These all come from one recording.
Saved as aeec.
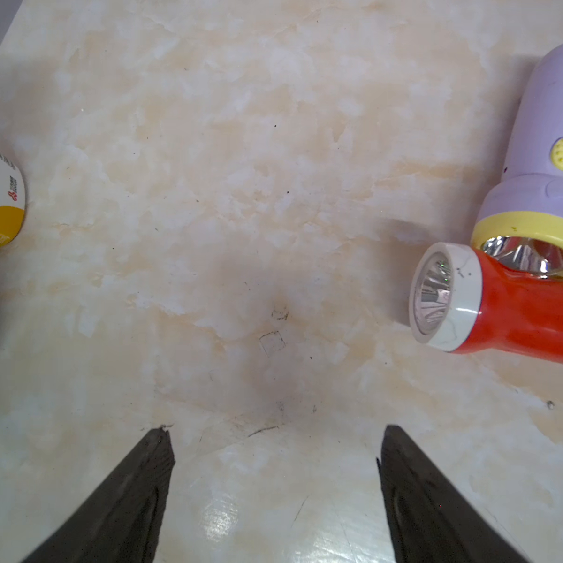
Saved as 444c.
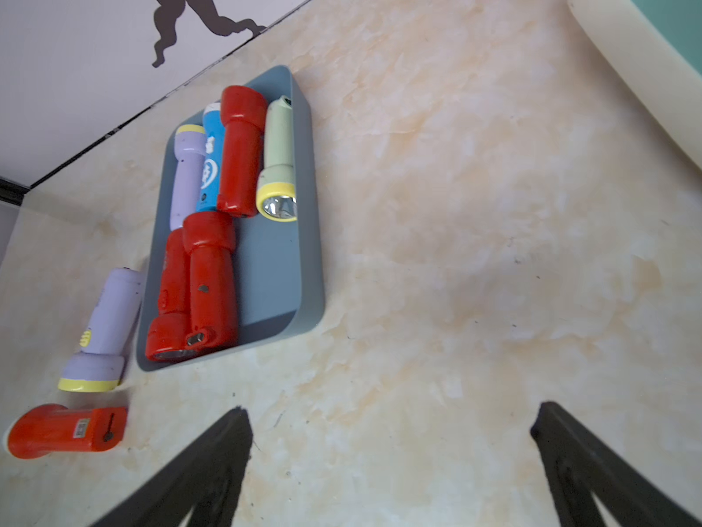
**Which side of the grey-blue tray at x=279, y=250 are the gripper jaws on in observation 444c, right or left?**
Right.

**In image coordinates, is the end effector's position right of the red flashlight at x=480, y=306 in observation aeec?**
No.

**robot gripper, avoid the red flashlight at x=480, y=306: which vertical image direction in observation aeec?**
Down.

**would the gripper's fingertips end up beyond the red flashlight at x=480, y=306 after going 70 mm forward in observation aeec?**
Yes.

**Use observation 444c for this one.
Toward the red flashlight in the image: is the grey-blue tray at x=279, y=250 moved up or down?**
Up.

